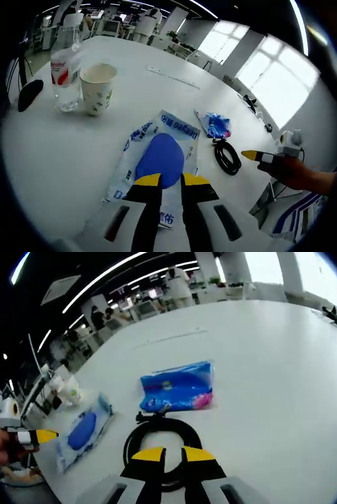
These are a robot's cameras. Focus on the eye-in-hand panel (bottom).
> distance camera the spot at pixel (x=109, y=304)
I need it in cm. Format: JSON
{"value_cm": 318.5}
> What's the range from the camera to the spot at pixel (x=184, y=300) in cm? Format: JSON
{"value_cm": 240.2}
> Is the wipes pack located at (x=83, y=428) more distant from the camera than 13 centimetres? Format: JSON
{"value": true}
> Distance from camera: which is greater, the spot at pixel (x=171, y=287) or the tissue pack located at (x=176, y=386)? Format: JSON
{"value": "spot at pixel (x=171, y=287)"}
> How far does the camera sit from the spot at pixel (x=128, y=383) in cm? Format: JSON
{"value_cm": 30.8}
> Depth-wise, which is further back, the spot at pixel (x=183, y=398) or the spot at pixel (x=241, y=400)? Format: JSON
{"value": "spot at pixel (x=183, y=398)"}
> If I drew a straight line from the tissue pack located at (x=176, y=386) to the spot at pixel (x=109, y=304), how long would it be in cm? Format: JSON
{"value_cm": 420.5}
